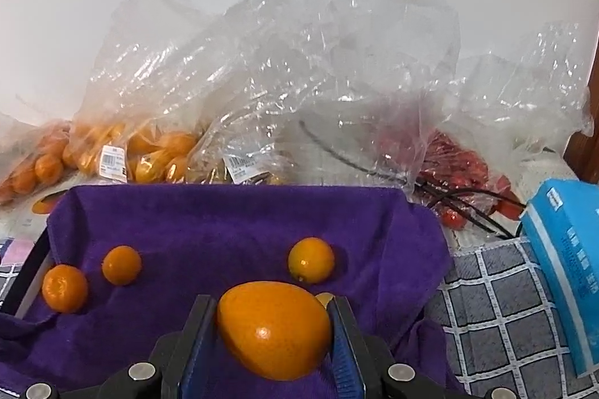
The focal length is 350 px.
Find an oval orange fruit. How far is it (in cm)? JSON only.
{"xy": [272, 326], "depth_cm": 9.8}
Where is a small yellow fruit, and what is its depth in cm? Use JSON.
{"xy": [310, 262], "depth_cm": 24.8}
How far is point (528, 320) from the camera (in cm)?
20.6
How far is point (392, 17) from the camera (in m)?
0.179
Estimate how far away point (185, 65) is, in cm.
33.1
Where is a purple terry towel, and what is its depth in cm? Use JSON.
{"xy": [200, 239], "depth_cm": 30.5}
